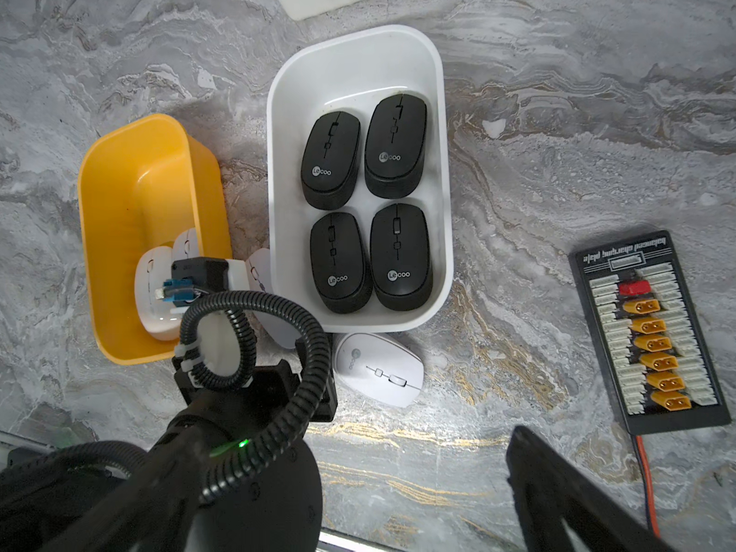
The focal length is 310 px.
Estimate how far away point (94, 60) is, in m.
0.449
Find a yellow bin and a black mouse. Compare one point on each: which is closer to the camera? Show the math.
Yellow bin: at (150, 188), depth ~ 41.0 cm
Black mouse: at (399, 231), depth ~ 29.4 cm
Depths: 29.4 < 41.0
Closer to the camera: black mouse
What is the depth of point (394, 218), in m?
0.298
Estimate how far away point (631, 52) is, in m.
0.278
